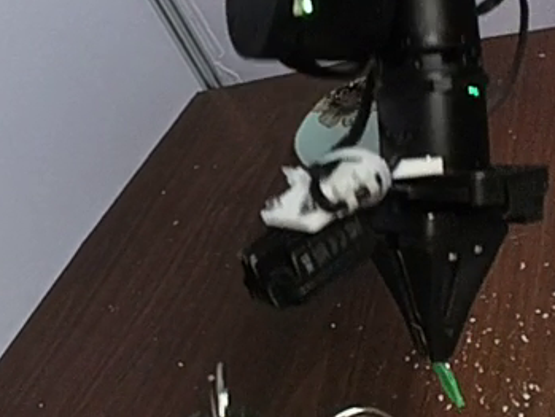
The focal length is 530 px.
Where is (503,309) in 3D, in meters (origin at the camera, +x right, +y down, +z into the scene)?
(0.176, 0.080, 0.390)

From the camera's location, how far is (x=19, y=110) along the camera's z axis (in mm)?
660

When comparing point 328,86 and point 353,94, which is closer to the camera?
point 353,94

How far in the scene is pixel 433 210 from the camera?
0.763 feet

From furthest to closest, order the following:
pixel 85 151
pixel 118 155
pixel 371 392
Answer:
pixel 118 155, pixel 85 151, pixel 371 392

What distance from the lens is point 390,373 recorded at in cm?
39.6

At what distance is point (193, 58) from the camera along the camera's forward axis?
94.5 cm

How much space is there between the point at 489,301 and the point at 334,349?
0.131 metres

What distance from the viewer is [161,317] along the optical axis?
1.816 ft

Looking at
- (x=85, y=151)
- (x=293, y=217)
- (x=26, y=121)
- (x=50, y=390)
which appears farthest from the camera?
(x=85, y=151)

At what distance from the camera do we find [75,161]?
2.423 feet

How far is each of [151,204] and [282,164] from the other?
0.202 metres

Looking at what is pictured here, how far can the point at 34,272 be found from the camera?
67.3cm

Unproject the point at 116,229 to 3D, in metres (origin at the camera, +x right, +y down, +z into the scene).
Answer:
(-0.224, 0.032, 0.725)

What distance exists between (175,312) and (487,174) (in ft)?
1.338

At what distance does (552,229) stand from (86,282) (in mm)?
542

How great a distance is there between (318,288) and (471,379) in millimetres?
221

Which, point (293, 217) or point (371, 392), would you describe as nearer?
point (293, 217)

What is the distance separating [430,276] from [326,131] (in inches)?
17.00

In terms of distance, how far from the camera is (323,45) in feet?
0.706

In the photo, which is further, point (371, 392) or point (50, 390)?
point (50, 390)

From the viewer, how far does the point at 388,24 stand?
0.226m

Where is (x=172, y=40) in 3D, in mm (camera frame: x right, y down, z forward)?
(-186, -300, 913)
